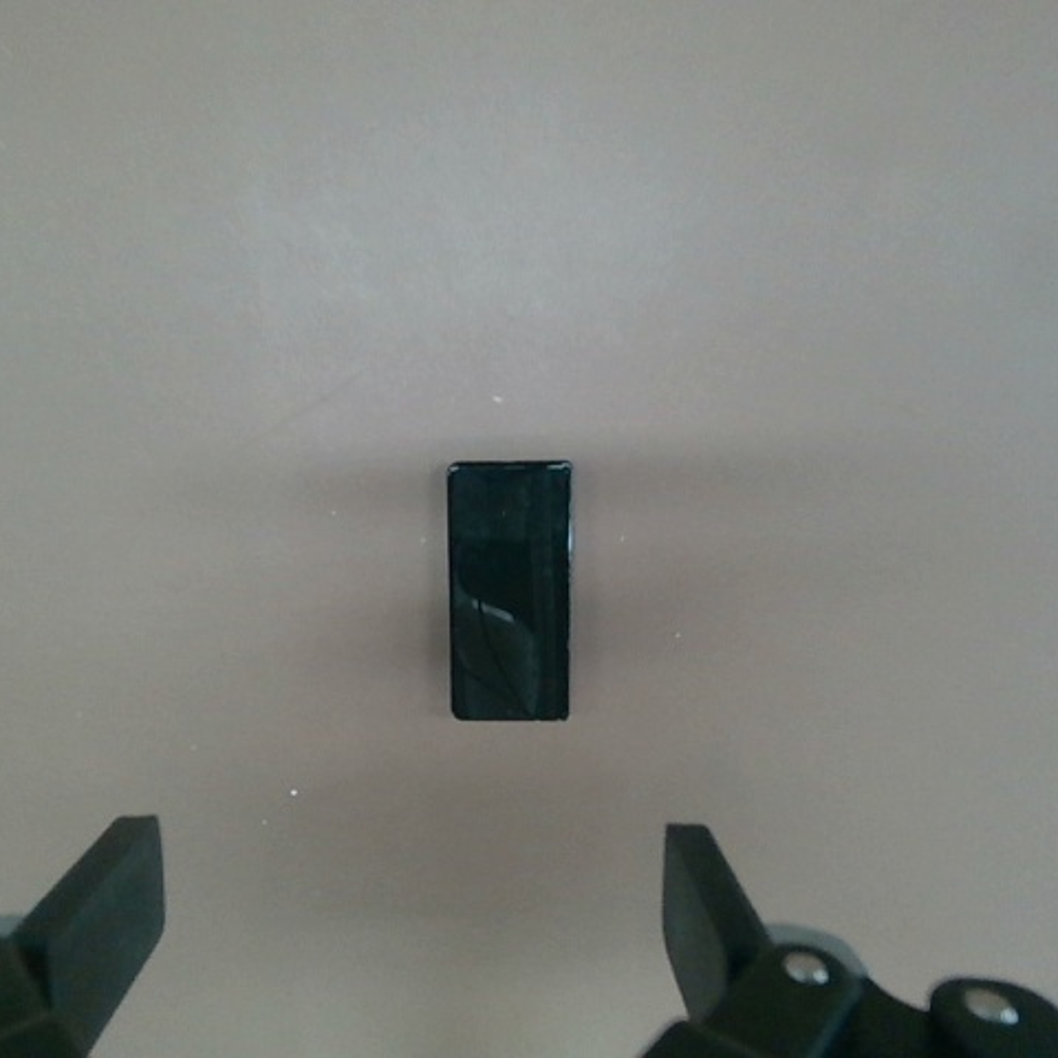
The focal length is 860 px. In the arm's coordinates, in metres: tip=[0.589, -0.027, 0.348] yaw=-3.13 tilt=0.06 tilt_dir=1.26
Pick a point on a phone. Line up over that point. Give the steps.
Phone: at (510, 589)
Going straight down, the gripper lands at: (463, 535)
Gap right in the picture ≈ 0.028 m
Gap up in the picture ≈ -0.033 m
Picture right, in the arm's axes = (cos(yaw), sin(yaw)) = (cos(-3.13), sin(-3.13)) = (-1.000, -0.012)
Picture up, in the arm's axes = (-sin(yaw), cos(yaw)) = (0.012, -1.000)
Move = gap right · picture right + gap up · picture up = 0.028 · (-1.000, -0.012) + (-0.033) · (0.012, -1.000) = (-0.028, 0.033) m
New position = tip + move = (0.589, -0.027) + (-0.028, 0.033) = (0.561, 0.006) m
Distance to move = √((-0.028)² + 0.033²) = 0.043 m
Lined up to begin with (within 0.02 m)? 0.043 ≥ 0.02, so no
